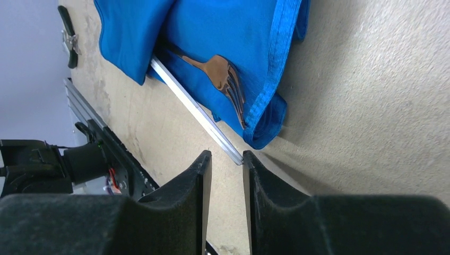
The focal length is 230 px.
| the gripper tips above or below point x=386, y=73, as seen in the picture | below |
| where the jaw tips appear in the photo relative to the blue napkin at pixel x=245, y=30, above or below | below |
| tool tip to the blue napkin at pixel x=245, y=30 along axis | 3.5 centimetres |
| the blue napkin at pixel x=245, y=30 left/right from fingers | 1.0 centimetres to the right |
